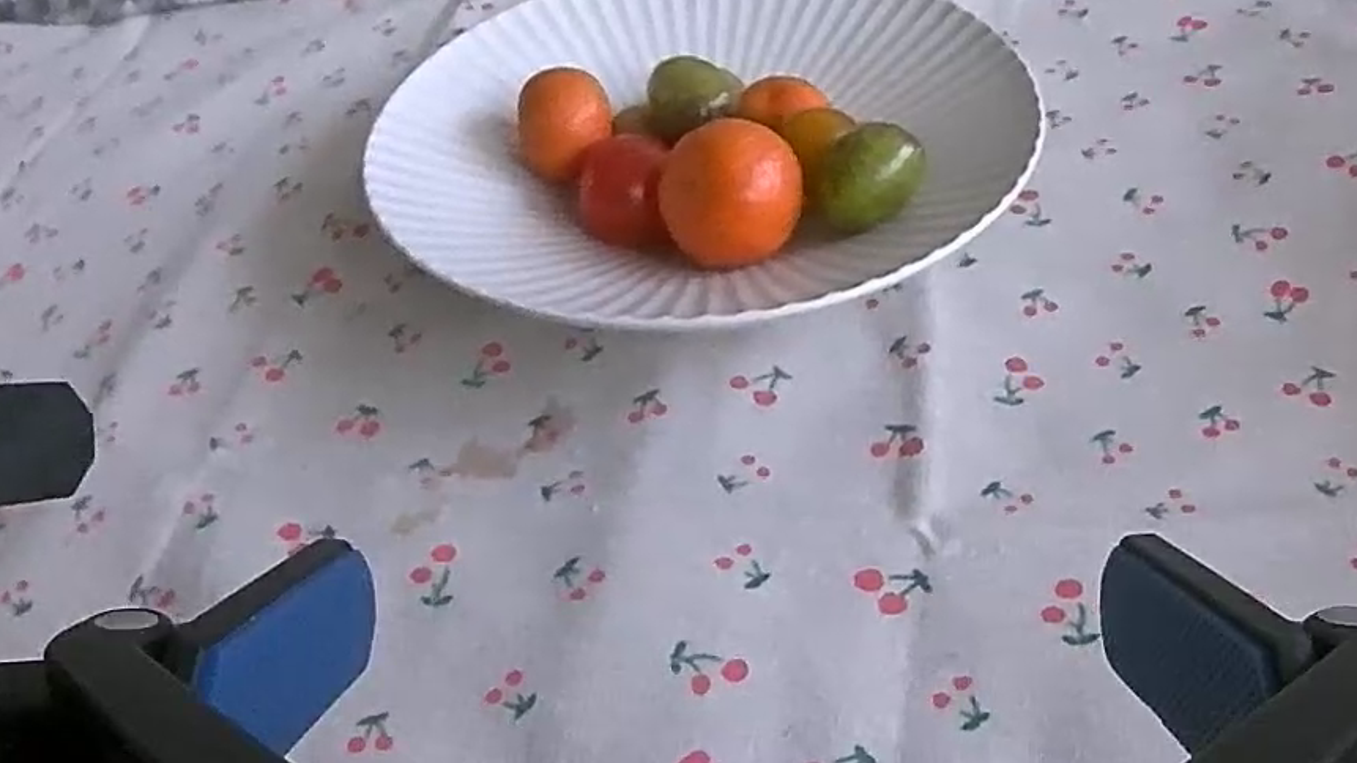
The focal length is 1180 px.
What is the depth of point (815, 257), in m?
0.337
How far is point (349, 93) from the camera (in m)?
0.479
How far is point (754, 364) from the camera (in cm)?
33.1
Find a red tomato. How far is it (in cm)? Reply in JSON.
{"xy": [620, 169], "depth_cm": 35.7}
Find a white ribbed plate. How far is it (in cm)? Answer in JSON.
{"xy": [891, 48], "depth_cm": 41.3}
